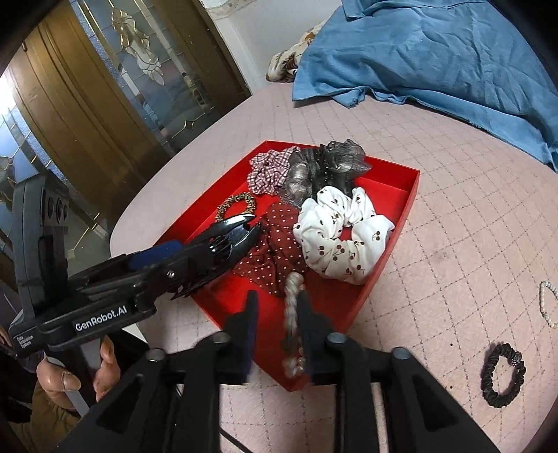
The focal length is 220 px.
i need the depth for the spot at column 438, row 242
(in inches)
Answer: 6.6
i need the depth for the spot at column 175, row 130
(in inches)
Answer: 33.3
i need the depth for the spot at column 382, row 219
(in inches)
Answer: 6.0
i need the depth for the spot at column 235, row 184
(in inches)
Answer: 12.2
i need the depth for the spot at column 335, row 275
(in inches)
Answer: 6.2
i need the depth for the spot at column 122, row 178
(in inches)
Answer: 29.2
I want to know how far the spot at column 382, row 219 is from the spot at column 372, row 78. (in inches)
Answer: 17.7
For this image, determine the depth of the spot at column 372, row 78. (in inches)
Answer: 14.2
